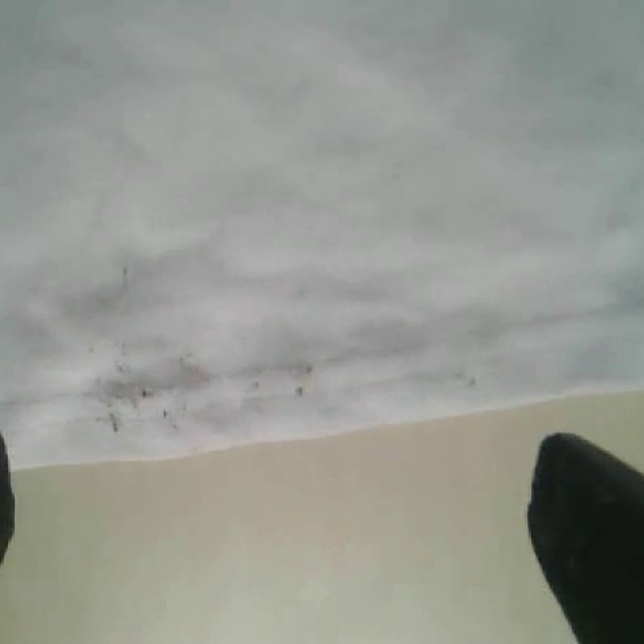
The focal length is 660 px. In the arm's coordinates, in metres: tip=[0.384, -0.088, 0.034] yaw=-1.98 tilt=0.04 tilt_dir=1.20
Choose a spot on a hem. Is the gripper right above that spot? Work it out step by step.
Hem: pixel (287, 436)
Where the gripper would land: (275, 358)
Offset right in the picture ≈ 0.004 m
Offset up in the picture ≈ -0.022 m
Picture right, in the arm's axes = (cos(yaw), sin(yaw)) = (cos(-1.98), sin(-1.98)) = (-0.398, -0.917)
Picture up, in the arm's axes = (-sin(yaw), cos(yaw)) = (0.917, -0.398)
Move = offset right * picture right + offset up * picture up = 0.004 * (-0.398, -0.917) + (-0.022) * (0.917, -0.398) = (-0.022, 0.005) m
New position = tip + move = (0.384, -0.088) + (-0.022, 0.005) = (0.362, -0.083) m
Distance to move = sqrt((-0.022)^2 + 0.005^2) = 0.023 m
Lined up (within 0.02 m)? 0.023 >= 0.02, so no
